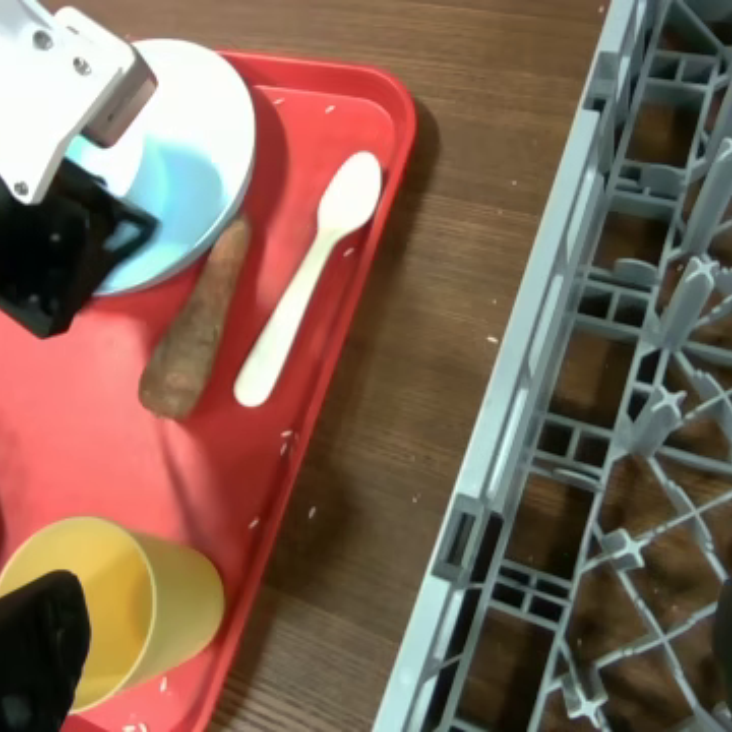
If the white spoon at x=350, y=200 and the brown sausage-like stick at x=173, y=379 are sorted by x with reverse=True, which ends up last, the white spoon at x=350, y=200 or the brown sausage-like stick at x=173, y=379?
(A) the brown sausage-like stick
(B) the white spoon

(A) the brown sausage-like stick

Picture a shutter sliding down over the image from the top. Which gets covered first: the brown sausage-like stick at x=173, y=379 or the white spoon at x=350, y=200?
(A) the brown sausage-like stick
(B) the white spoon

(B) the white spoon

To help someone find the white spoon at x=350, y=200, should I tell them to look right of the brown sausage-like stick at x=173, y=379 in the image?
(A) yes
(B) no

(A) yes

